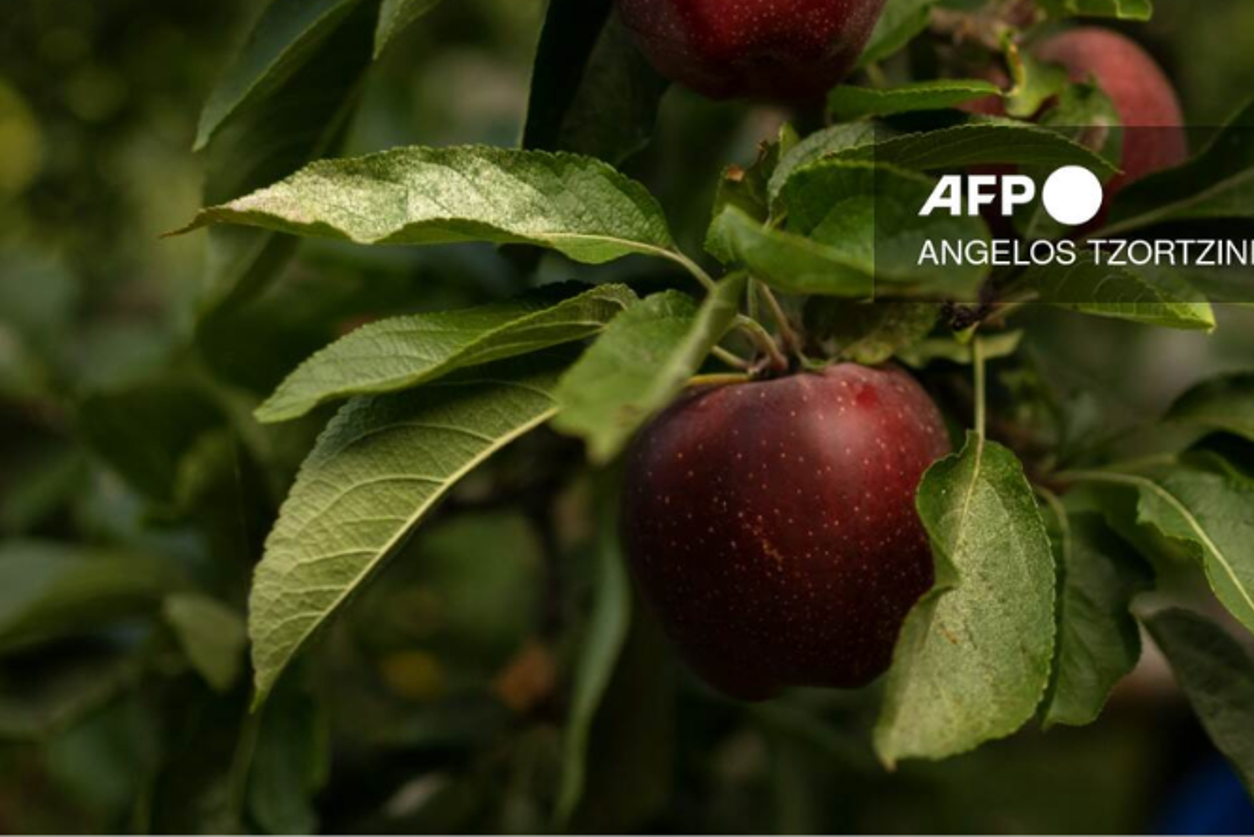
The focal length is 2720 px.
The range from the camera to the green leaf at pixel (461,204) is 61.1 cm.
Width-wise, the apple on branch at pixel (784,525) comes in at 7.6 cm.
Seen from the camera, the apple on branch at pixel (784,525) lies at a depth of 63.0 cm.
